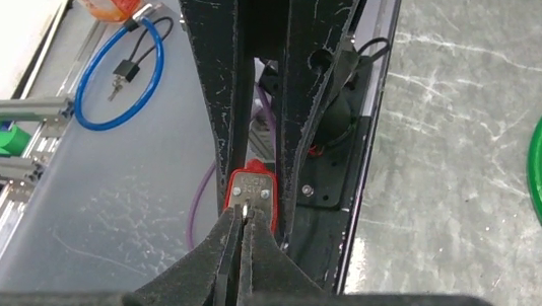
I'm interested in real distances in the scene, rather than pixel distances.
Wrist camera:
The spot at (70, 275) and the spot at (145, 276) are twelve centimetres apart.
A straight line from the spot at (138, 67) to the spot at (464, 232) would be fifty-four centimetres long.
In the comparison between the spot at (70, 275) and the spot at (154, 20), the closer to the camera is the spot at (70, 275).
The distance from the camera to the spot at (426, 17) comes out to fifty-four centimetres.
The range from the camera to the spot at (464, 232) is forty centimetres.
